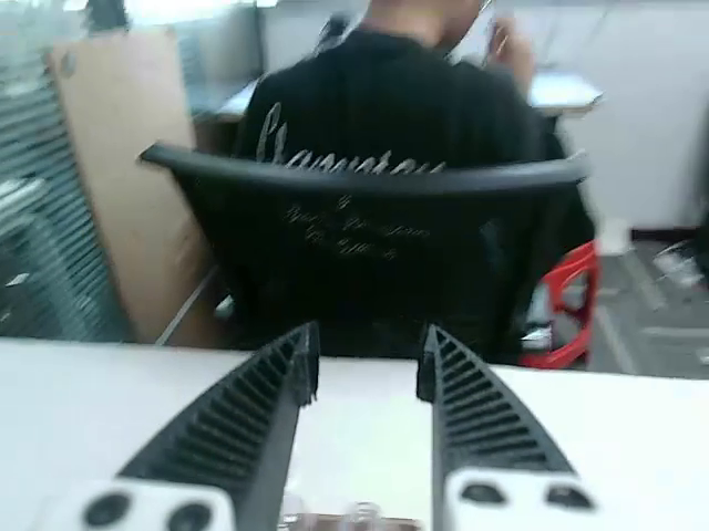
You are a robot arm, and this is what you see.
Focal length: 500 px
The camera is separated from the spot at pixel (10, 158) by 884 millimeters.
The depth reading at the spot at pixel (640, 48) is 1762 millimeters.
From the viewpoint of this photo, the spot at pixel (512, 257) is 616 millimeters away.
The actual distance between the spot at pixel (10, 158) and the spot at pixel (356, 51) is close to 670 millimeters.
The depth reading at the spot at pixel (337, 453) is 445 millimeters.
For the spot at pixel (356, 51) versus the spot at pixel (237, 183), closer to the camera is the spot at pixel (237, 183).
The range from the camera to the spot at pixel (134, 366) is 565 millimeters.
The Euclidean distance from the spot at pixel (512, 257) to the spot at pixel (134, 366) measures 461 millimeters.
